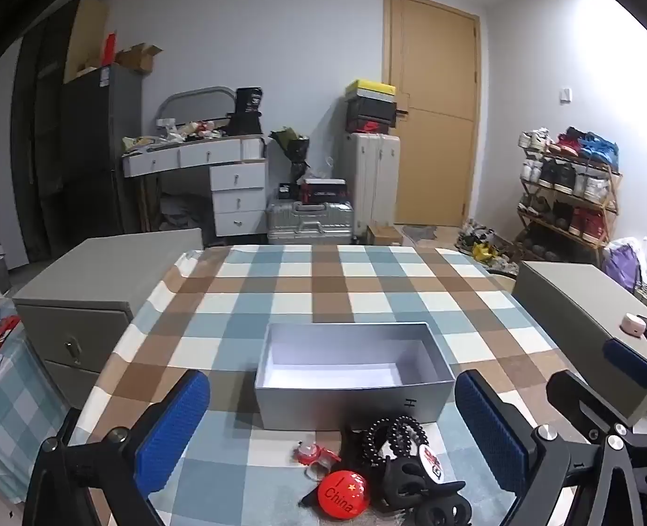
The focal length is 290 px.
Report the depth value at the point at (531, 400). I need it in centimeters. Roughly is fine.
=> Roughly 26 centimeters from the viewpoint.
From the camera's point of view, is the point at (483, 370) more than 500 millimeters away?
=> No
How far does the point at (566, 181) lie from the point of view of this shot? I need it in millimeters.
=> The camera is 1069 millimeters from the point at (566, 181).
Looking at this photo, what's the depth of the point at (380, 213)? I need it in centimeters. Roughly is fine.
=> Roughly 181 centimeters from the viewpoint.
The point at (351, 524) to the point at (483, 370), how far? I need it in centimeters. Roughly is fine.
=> I get 26 centimeters.
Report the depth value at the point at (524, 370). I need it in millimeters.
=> Depth: 310 millimeters.
